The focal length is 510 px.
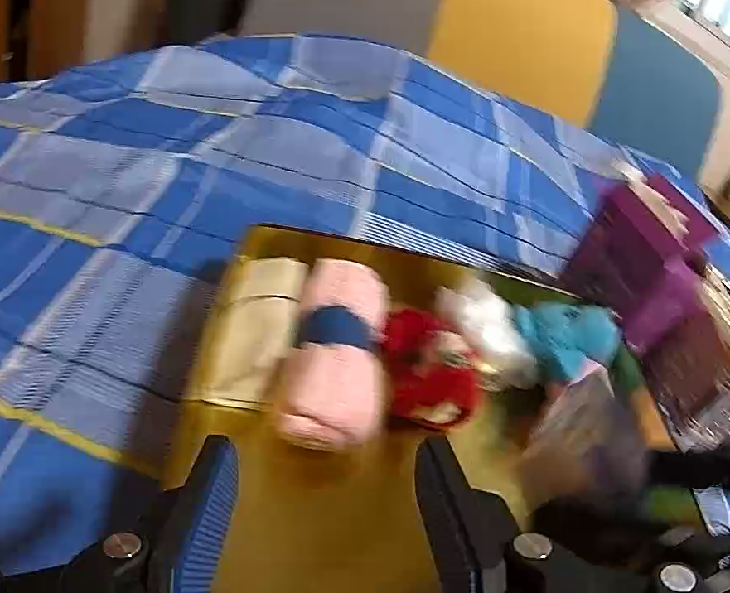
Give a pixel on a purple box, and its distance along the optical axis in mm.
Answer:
[644,257], 334 mm

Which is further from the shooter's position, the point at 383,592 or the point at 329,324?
the point at 329,324

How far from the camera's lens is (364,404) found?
245mm

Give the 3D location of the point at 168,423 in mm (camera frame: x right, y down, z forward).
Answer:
(-101, 66, 245)

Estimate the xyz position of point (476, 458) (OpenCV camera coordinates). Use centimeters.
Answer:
(6.6, 9.4, 28.5)

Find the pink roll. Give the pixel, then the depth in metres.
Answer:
(337, 364), 0.254 metres

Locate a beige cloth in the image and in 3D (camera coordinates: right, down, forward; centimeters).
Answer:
(254, 315), at (-6.3, 1.1, 28.7)

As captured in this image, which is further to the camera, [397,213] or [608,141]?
[608,141]

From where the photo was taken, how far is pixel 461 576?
0.076m

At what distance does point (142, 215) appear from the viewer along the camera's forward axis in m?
0.373

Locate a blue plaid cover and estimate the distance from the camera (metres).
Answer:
(6,265), 0.289 metres

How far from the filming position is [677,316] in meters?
0.344

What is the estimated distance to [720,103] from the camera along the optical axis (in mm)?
1002

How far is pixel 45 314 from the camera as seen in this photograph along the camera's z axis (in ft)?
0.889

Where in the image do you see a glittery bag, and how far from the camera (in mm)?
(727, 373), 294 mm

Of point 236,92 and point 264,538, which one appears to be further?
point 236,92

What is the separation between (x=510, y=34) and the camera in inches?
36.19

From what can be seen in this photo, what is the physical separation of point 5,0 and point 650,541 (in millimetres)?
1203

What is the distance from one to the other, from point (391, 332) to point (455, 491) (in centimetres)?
22.7

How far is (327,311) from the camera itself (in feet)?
0.934

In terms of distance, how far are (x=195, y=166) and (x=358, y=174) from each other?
0.178 meters

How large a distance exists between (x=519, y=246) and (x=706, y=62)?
51.55 inches
